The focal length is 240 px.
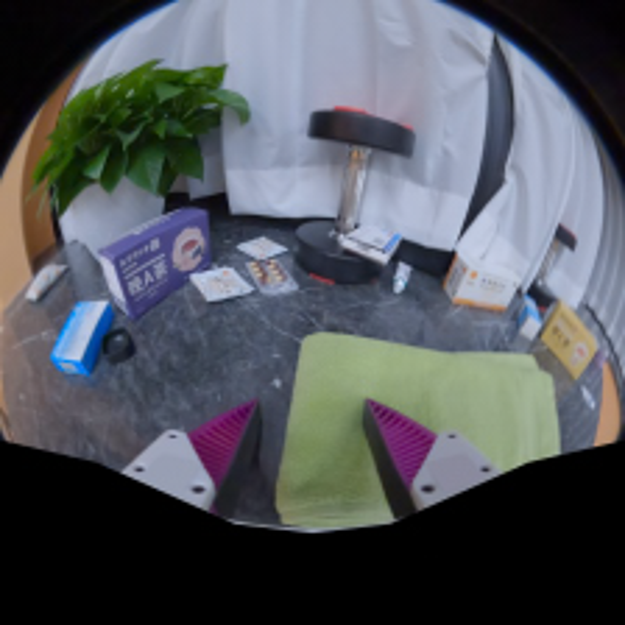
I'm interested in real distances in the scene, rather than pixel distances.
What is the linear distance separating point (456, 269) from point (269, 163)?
1.294ft

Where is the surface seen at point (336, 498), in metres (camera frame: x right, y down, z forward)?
(0.017, 0.132, 0.135)

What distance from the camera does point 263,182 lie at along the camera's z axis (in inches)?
16.26

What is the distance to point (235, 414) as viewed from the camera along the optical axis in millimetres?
132

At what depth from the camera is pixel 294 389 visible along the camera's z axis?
212mm

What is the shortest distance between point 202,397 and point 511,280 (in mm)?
553

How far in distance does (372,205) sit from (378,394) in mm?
345

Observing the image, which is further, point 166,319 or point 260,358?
point 166,319

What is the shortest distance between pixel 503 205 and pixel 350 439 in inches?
19.39

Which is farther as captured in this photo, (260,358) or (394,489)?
(260,358)

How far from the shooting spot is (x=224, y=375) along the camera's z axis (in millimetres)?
230

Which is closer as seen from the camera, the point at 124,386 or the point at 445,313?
the point at 124,386

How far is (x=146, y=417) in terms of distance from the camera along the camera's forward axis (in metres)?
0.173

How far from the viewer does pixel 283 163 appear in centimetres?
39.0

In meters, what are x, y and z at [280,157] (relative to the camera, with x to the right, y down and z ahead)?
(-0.059, -0.281, 0.380)

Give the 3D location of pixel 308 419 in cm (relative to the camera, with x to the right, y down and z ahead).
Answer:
(-0.4, 8.9, 18.7)

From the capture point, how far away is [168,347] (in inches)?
9.55

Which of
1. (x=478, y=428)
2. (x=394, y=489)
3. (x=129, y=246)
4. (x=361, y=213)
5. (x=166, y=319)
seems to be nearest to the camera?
(x=394, y=489)

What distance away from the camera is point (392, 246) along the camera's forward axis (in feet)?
1.157

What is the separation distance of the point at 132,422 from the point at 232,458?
158 mm

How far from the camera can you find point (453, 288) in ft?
1.298

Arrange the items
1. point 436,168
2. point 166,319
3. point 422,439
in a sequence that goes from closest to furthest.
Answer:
1. point 422,439
2. point 166,319
3. point 436,168

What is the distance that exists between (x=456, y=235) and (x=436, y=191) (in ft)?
0.298
